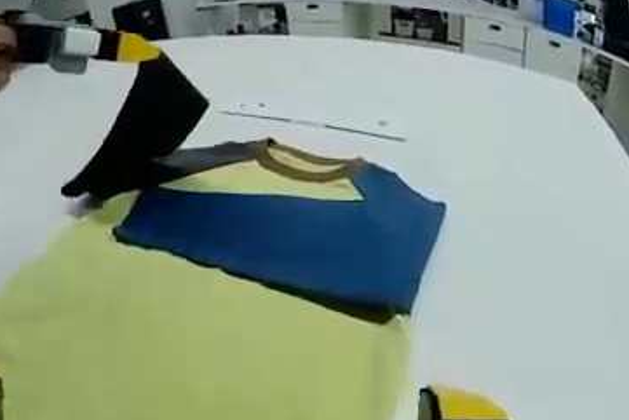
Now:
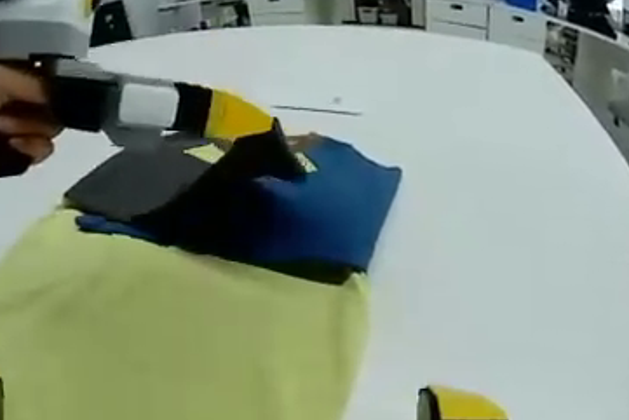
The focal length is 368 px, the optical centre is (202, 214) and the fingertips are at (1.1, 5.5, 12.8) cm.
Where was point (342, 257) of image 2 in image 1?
[386, 294]
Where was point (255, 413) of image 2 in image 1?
out of view
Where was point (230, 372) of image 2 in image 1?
[266, 401]
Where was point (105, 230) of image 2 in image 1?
[143, 244]
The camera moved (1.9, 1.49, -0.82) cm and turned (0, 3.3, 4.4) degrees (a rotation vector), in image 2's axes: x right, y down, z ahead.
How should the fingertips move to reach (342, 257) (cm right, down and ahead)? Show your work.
Same point in image 1: (386, 294)
Lens distortion: too large to triangulate
Depth ≈ 26.1 cm
Right of the camera ≈ 10.5 cm
Down from the camera ≈ 3.2 cm
Offset = (right, down, depth) − fingertips = (10.5, 3.2, 26.1) − (1.1, 5.5, 12.8) = (9.4, -2.3, 13.3) cm
Between the fingers? no
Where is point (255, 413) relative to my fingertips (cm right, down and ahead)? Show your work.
Same point in image 1: out of view, so can't triangulate
Depth ≈ 19.1 cm
Right of the camera ≈ 3.1 cm
Down from the camera ≈ 11.6 cm
Offset = (right, down, depth) − fingertips = (3.1, 11.6, 19.1) − (1.1, 5.5, 12.8) = (2.0, 6.1, 6.3) cm
Between the fingers? no
